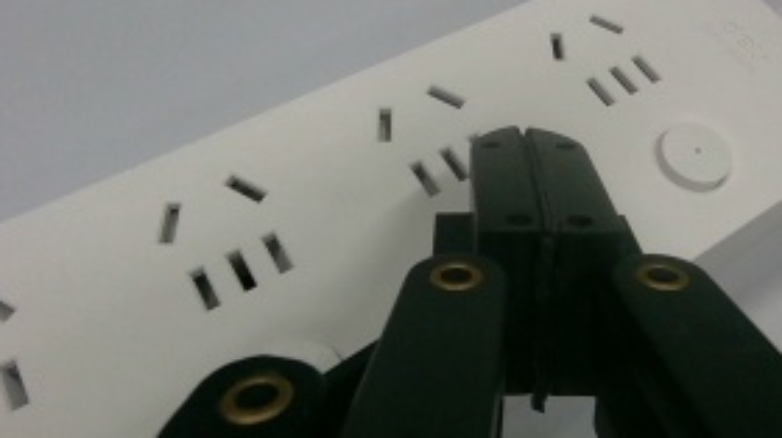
**Estimate the true distance between the power strip near (x=227, y=255) and the round button near (x=691, y=146).**
The distance of the power strip near (x=227, y=255) from the round button near (x=691, y=146) is about 8.9 centimetres.

**How broad is the round button near (x=691, y=146)?**
The round button near (x=691, y=146) has a width of 1.5 centimetres.

